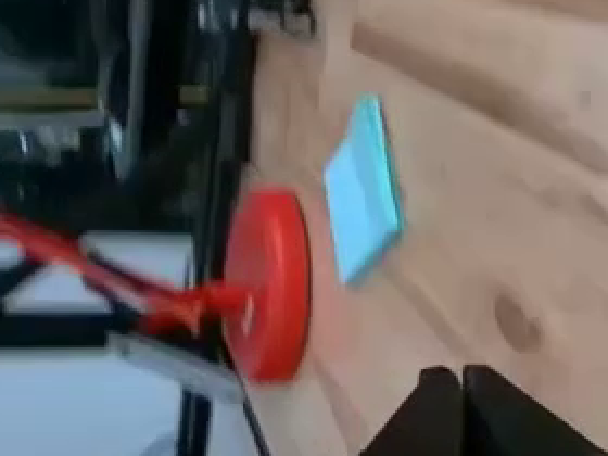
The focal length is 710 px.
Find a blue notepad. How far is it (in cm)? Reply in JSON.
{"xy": [361, 187], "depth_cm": 38.7}
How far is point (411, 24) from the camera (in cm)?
34.7
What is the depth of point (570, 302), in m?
0.237
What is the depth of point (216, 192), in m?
0.658
